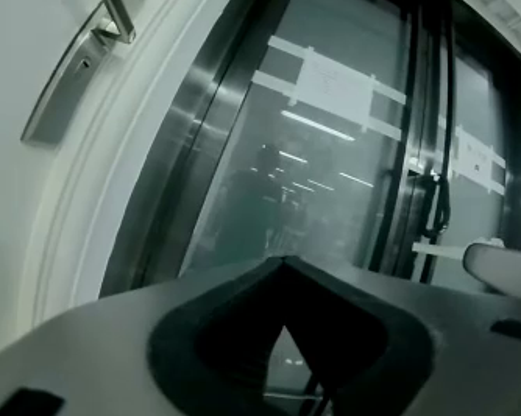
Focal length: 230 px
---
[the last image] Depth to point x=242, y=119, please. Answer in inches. 29.6 in
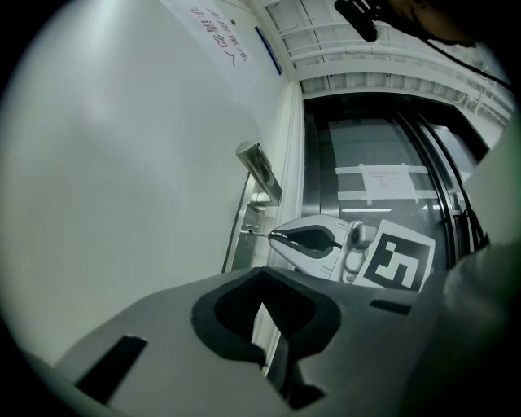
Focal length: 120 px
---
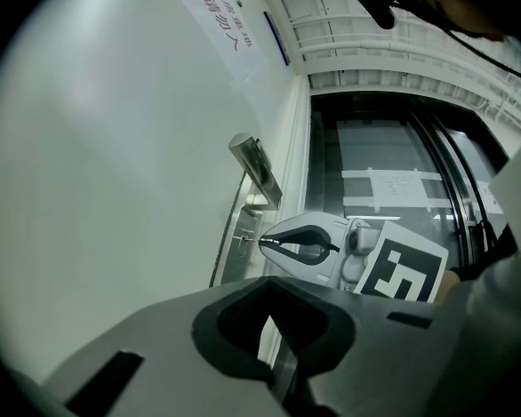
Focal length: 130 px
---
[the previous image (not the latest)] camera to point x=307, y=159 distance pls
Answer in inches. 26.2 in
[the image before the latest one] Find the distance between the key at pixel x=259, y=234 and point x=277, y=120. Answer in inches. 15.3 in
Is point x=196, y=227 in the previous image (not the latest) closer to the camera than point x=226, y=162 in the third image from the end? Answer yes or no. Yes
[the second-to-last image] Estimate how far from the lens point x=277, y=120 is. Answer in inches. 14.7 in
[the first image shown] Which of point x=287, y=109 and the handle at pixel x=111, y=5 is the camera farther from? Point x=287, y=109
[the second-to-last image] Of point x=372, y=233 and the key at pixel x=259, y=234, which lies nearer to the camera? Point x=372, y=233
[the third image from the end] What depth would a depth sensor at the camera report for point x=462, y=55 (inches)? 34.8 in
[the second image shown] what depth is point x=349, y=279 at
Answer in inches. 4.1 in
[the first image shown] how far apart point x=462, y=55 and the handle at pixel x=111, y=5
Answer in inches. 65.1 in
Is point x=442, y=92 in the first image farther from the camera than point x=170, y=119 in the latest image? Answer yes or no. Yes
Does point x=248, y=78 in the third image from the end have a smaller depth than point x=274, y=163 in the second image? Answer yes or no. No
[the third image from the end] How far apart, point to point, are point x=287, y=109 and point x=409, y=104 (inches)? 21.1 in
